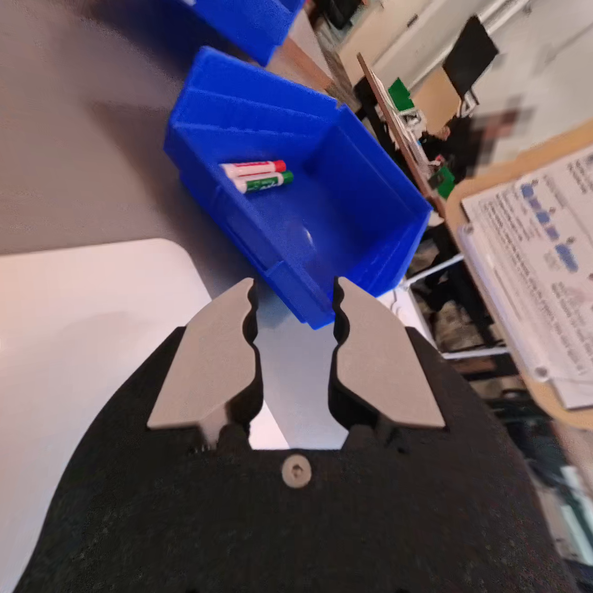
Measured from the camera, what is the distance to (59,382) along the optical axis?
13.6 centimetres

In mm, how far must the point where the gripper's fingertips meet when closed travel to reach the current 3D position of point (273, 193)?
229

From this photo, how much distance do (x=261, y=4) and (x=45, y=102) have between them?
204 millimetres

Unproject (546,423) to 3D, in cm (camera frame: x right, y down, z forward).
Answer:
(128.7, 65.4, 128.3)

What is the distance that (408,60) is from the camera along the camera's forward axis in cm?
401.5

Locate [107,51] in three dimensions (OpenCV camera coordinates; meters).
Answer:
(-0.179, -0.233, 0.236)

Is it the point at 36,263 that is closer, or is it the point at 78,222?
the point at 36,263

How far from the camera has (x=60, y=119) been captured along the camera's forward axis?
0.608ft

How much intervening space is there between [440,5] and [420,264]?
370.4 cm

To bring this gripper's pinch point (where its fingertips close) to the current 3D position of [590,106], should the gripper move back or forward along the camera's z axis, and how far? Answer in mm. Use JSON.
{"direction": "forward", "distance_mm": 2861}

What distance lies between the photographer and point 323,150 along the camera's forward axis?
1.327ft

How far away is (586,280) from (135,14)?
1.952 feet

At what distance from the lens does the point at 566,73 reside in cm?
311.3

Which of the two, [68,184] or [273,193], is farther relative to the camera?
[273,193]

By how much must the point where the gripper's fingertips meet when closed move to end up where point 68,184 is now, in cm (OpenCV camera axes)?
(-15.9, -7.0, 2.9)

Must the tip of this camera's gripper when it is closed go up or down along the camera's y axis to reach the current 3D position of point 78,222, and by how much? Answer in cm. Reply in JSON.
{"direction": "up", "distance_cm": 4.2}

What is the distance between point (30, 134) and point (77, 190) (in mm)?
43

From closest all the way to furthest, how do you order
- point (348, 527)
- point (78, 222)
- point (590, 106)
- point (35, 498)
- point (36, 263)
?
point (348, 527), point (35, 498), point (36, 263), point (78, 222), point (590, 106)

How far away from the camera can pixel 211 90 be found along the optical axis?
19.6 cm

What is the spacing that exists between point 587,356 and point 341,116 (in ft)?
1.429

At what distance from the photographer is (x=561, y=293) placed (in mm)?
294

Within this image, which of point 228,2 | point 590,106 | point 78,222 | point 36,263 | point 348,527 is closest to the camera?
point 348,527

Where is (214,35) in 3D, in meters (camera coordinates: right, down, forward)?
(-0.124, -0.394, 0.376)

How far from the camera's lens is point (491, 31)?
3.487 meters

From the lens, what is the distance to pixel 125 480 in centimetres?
5.2

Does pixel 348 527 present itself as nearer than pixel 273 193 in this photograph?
Yes

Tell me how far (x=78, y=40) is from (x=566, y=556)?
4994 mm
